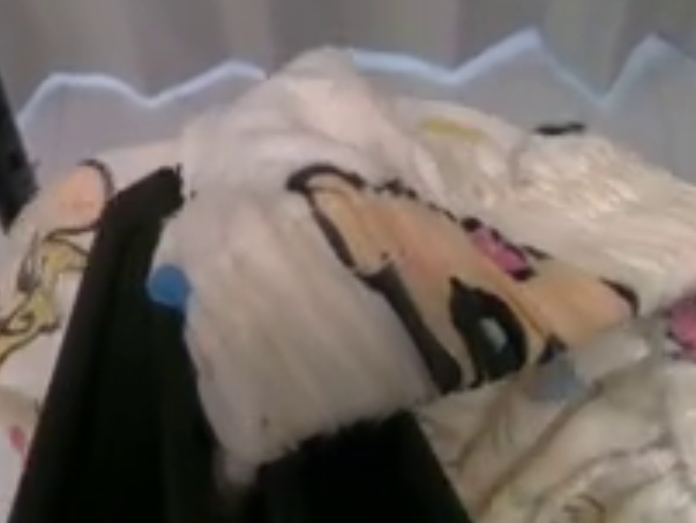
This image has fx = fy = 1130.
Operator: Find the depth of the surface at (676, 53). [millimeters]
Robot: 1598 mm
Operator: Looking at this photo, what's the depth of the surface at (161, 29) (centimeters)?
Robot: 148.5 cm
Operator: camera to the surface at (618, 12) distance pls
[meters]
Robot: 1.460 m
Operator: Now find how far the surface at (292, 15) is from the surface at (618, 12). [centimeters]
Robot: 39.0 cm
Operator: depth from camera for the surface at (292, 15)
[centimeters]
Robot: 146.2 cm
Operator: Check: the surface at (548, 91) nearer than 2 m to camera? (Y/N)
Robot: Y
